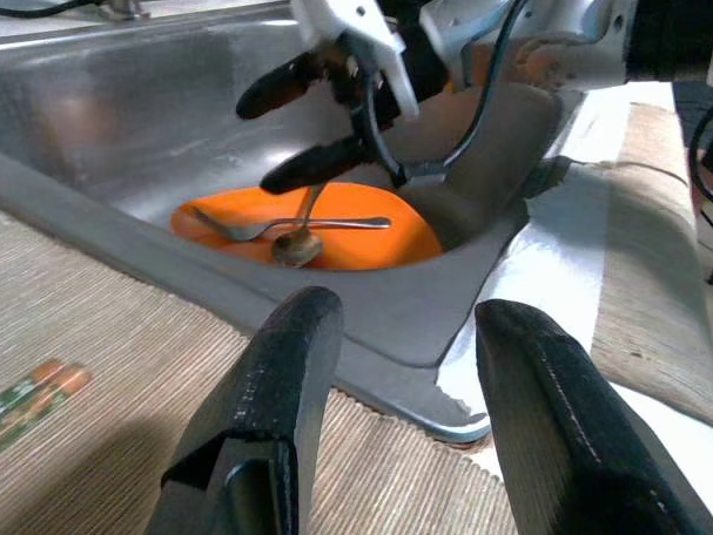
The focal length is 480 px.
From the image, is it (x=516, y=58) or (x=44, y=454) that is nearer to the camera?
(x=44, y=454)

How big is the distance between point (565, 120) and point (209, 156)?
14.73 inches

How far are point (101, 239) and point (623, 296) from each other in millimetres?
220

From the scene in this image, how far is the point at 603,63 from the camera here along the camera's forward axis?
26.5 centimetres

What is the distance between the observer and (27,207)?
7.88 inches

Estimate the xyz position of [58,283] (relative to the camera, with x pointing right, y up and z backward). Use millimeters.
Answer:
(-106, -6, -166)

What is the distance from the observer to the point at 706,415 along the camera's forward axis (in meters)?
0.16

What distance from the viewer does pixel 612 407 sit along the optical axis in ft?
0.21

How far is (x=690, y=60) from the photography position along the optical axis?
0.24 meters

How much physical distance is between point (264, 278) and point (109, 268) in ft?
0.19

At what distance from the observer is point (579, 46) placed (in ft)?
0.87

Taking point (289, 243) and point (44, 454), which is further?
point (289, 243)

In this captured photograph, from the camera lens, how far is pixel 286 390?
0.223 ft

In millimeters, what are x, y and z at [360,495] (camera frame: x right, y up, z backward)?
(1, -58, -118)

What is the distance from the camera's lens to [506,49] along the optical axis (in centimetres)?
28.0

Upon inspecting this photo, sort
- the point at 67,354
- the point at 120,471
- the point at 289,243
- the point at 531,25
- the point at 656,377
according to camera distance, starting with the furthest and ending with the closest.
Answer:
1. the point at 289,243
2. the point at 531,25
3. the point at 656,377
4. the point at 67,354
5. the point at 120,471

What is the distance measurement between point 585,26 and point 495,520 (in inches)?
10.24

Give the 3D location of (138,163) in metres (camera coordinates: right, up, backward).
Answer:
(-0.213, 0.100, -0.456)

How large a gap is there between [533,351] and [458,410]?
7.2 cm

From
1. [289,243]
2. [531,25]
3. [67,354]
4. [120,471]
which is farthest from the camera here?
[289,243]

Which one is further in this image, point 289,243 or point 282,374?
point 289,243

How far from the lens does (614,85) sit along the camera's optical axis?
274mm

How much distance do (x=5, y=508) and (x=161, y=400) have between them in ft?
0.13
